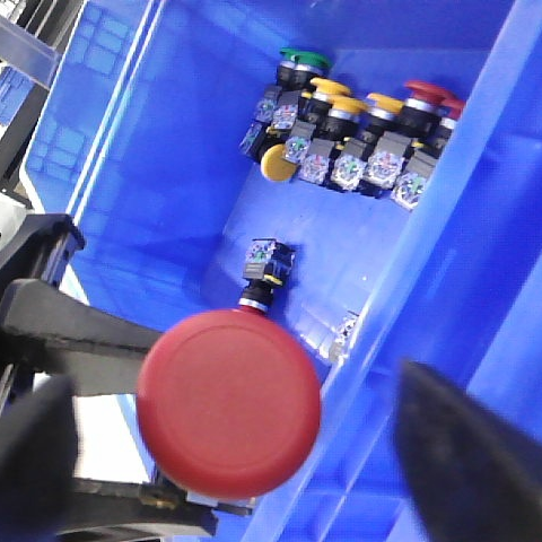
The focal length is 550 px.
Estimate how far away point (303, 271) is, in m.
0.491
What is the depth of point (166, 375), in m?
0.112
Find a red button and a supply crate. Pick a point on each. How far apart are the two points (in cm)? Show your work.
Red button: pixel (229, 392), depth ≈ 11.1 cm
Supply crate: pixel (468, 285), depth ≈ 20.9 cm
Offset across the image ≈ 9.1 cm
Depth offset = 20.9 - 11.1 = 9.8 cm
Total distance = √(offset across the image² + depth offset²) = √(9.1² + 9.8²) = 13.4 cm
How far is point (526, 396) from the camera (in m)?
0.160
